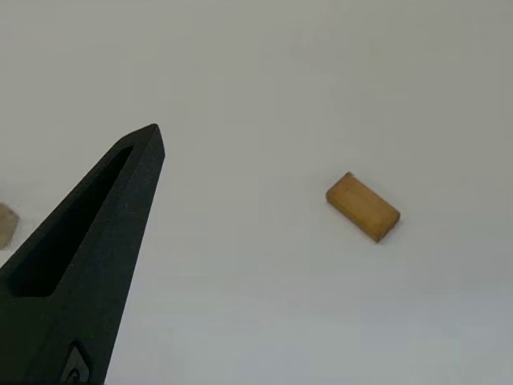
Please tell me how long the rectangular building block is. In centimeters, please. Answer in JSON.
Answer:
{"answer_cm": 6.3}
